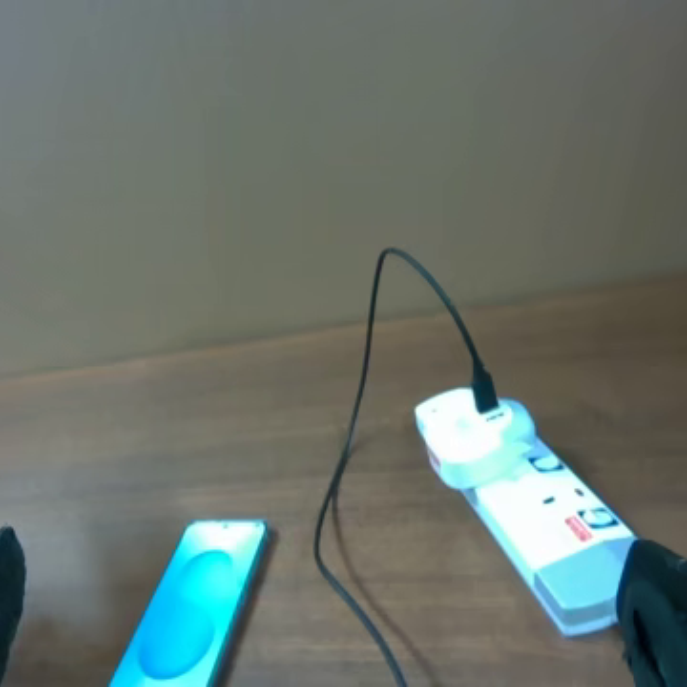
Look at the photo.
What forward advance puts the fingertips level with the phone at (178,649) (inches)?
7.5 in
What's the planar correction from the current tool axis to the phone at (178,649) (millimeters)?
Left by 89 mm and down by 256 mm
